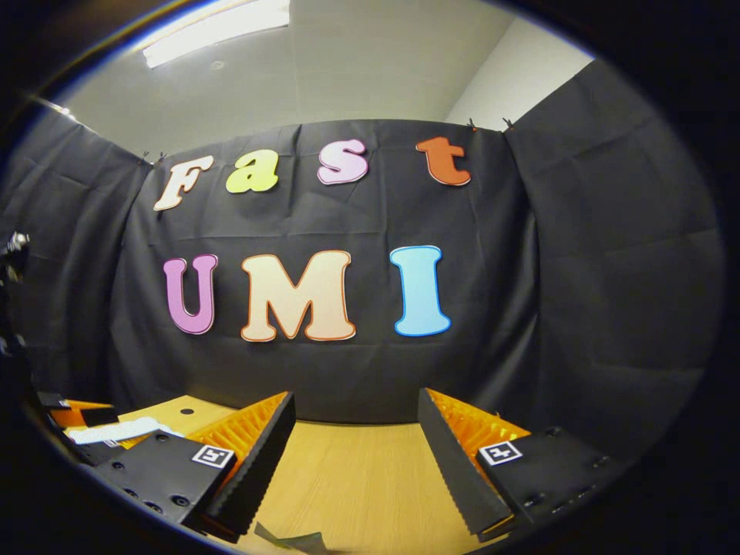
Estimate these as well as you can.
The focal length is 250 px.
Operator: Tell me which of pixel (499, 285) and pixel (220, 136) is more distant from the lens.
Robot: pixel (220, 136)
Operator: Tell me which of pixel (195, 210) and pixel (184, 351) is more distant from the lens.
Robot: pixel (195, 210)
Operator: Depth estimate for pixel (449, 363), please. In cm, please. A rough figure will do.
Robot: 70
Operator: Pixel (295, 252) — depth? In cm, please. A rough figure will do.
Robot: 73
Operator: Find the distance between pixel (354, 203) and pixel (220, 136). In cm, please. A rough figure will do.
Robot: 228
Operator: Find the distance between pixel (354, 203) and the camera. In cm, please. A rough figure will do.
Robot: 80
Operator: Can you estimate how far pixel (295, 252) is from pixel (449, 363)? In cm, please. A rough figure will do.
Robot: 62
